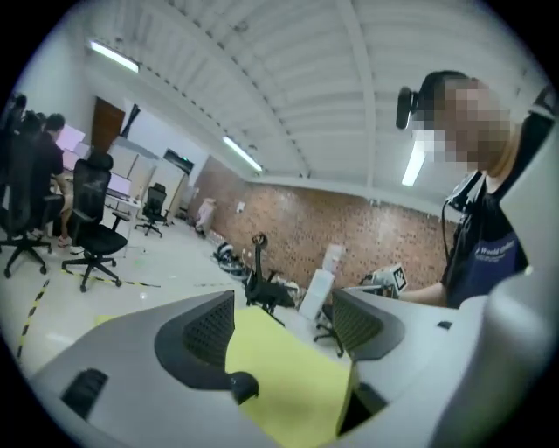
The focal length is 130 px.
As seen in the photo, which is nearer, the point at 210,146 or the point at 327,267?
the point at 327,267

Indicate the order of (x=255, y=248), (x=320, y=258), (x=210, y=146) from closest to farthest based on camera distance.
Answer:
1. (x=255, y=248)
2. (x=320, y=258)
3. (x=210, y=146)

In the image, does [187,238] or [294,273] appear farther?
[187,238]

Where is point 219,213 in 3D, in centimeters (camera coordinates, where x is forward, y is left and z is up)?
(452.3, 224.9, 37.6)

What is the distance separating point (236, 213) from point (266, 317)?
12.747 feet

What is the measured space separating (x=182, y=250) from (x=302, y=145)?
332.8cm

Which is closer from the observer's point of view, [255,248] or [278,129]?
[255,248]

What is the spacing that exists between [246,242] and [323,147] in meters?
2.91

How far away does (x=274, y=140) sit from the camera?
248.6cm

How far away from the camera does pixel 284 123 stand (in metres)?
1.96

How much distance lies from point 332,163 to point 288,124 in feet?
3.81

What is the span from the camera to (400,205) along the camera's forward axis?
6.361 ft

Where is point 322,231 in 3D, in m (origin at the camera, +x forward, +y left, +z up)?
(2.588, -0.824, -0.144)

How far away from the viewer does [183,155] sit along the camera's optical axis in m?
6.13

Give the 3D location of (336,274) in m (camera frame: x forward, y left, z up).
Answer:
(2.209, -0.994, -0.906)

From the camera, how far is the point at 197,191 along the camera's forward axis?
6277 mm

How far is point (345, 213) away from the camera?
2.45m

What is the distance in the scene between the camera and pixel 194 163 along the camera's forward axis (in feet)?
22.10

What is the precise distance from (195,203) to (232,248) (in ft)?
13.75

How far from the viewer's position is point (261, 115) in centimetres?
170.7

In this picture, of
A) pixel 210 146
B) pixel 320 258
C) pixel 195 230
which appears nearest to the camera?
pixel 320 258

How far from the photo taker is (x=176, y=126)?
2.13 meters

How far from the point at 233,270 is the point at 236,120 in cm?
312.9
